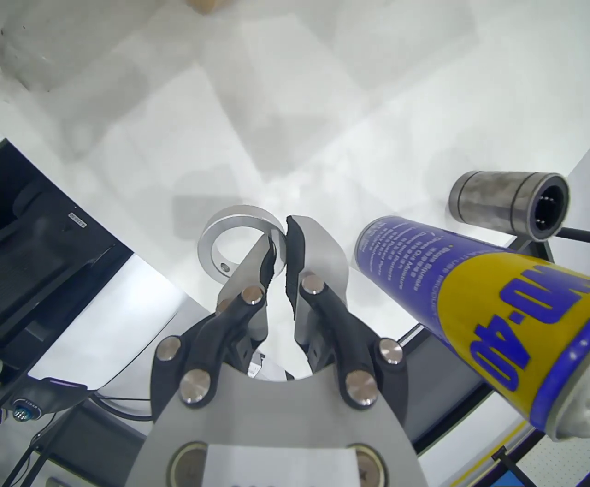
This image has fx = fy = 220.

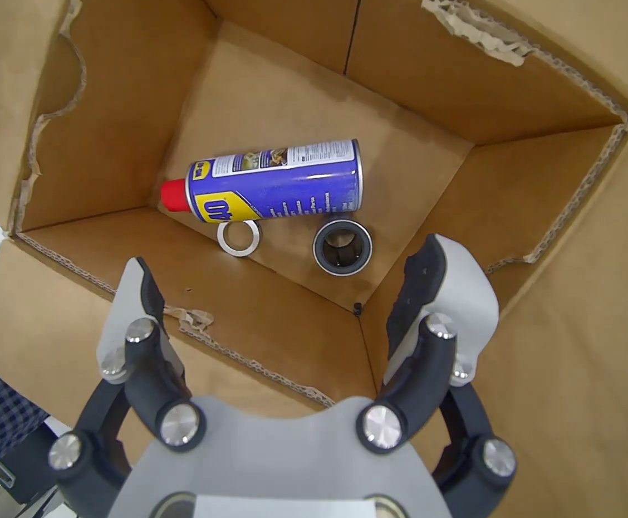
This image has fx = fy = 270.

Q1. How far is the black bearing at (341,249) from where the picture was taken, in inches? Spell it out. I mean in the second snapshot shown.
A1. Ten inches

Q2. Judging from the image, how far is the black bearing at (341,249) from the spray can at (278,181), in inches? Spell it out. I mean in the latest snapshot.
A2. Four inches

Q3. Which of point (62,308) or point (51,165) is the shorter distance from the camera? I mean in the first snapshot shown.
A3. Point (51,165)

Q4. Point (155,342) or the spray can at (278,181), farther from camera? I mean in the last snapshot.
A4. The spray can at (278,181)

